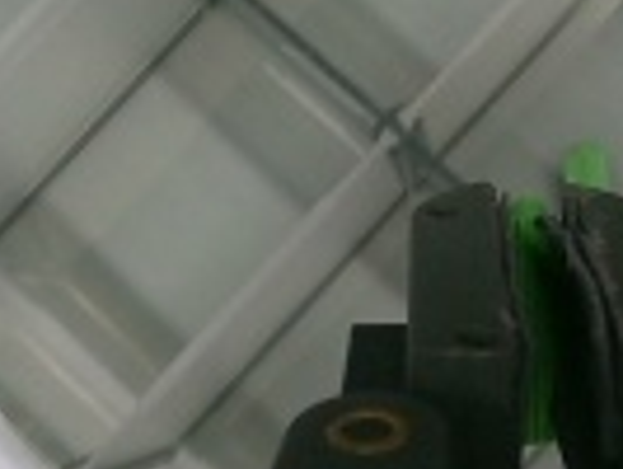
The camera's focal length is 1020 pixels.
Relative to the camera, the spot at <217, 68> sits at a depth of 0.181 metres.
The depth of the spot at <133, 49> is 0.173 metres.
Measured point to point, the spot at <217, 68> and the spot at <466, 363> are 0.121 metres apart.
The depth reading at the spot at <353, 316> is 0.174 metres.
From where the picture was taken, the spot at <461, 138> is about 0.173 metres away.
